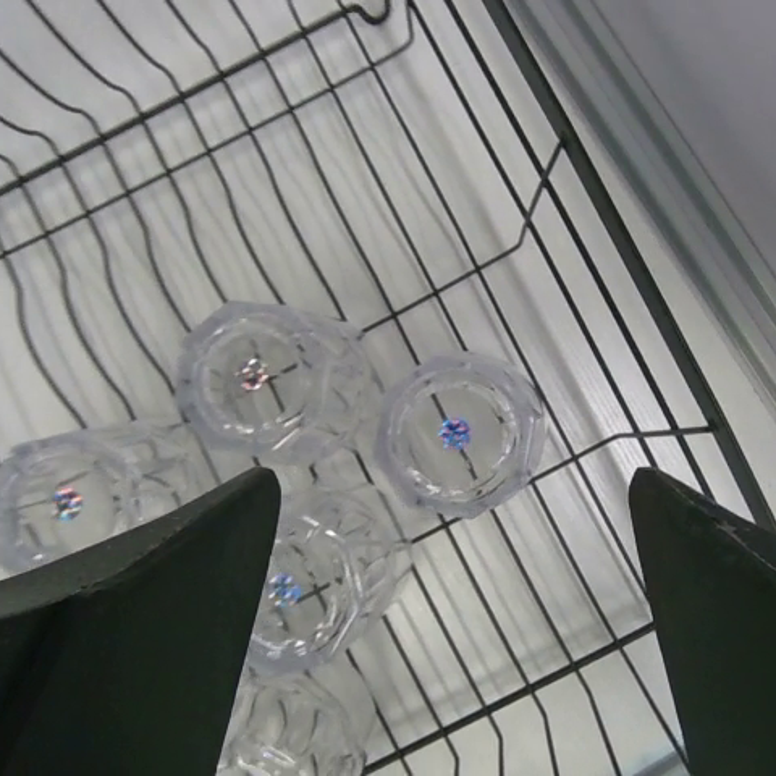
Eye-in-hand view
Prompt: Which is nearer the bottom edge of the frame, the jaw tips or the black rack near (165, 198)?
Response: the jaw tips

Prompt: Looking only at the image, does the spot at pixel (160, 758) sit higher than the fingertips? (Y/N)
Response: N

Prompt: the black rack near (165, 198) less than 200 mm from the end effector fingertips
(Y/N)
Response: N

